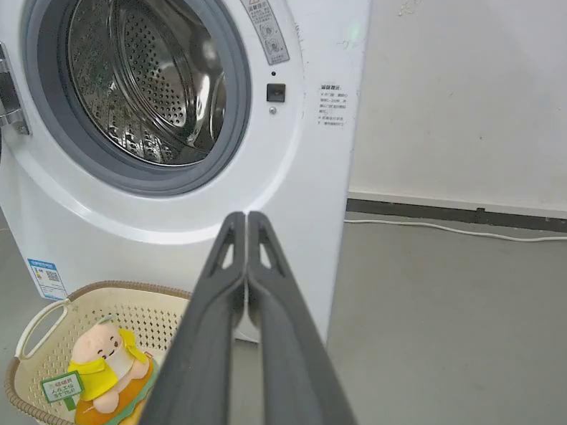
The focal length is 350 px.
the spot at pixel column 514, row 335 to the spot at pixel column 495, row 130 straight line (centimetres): 47.3
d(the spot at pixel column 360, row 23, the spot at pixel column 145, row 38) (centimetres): 54.9
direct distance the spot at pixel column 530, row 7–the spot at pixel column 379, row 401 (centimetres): 83.2
